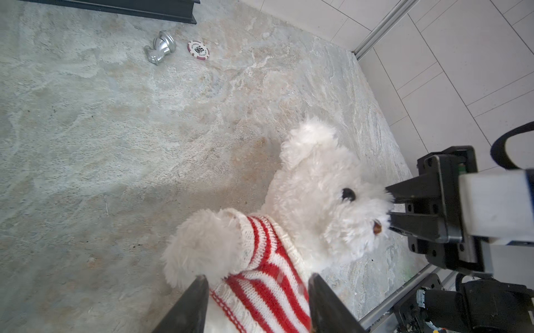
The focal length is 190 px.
Pushing the striped sweater @ (260,296) to the poker chip moves it, in depth from the camera, farther
Carrying the poker chip to the teddy bear means a horizontal move to the right in the frame.
the on-screen vertical direction for getting the teddy bear to the striped sweater @ (260,296) is down
the depth move for the poker chip to reach the teddy bear, relative to the camera, is closer
best vertical move in the frame to get away from the poker chip: down
